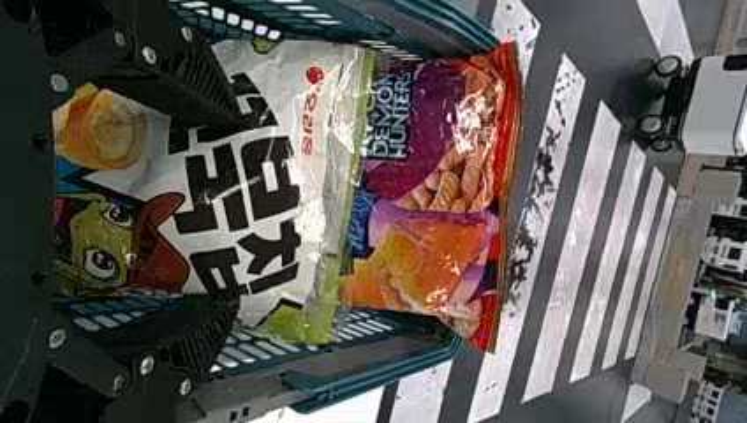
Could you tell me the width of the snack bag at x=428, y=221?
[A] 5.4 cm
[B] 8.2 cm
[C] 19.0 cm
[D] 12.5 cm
B
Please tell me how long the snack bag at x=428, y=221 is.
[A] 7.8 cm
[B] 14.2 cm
B
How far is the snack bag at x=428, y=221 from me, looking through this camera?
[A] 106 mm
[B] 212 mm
B
